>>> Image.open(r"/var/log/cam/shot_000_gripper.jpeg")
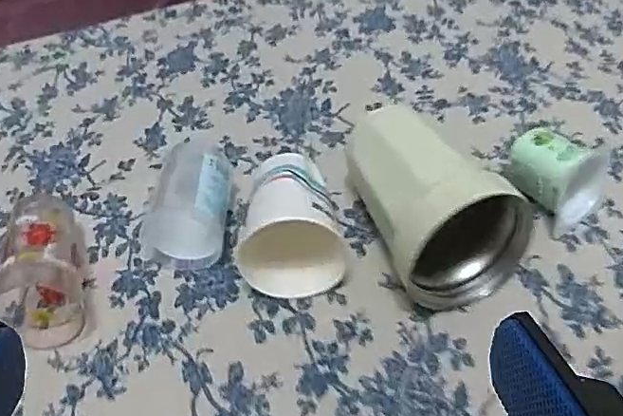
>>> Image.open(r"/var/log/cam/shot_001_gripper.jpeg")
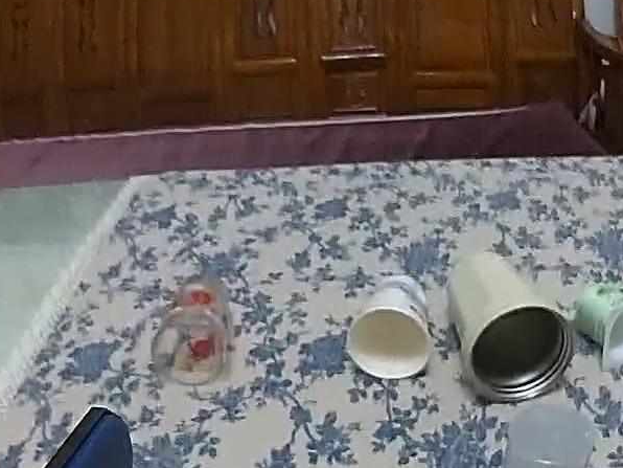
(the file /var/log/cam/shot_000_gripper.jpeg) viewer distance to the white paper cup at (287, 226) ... 35.5 cm.
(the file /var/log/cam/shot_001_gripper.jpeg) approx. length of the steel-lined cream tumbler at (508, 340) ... 12.6 cm.
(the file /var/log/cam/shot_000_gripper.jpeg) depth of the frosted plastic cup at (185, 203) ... 39.4 cm.
